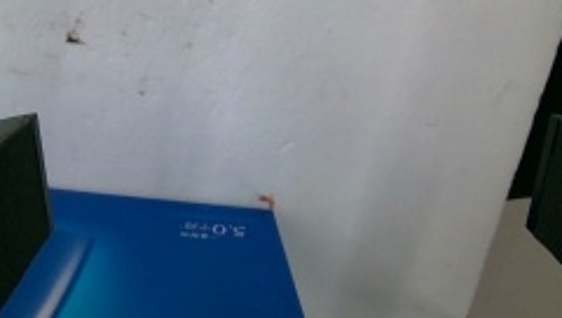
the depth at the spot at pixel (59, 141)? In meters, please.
I'd estimate 0.25 meters.
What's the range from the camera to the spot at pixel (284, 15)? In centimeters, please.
About 25 centimeters.
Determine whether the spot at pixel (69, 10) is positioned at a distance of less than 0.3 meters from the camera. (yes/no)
yes
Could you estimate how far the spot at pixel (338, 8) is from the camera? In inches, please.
Its depth is about 10 inches.
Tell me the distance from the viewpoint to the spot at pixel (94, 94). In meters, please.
Around 0.25 meters.
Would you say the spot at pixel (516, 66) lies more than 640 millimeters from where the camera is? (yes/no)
no
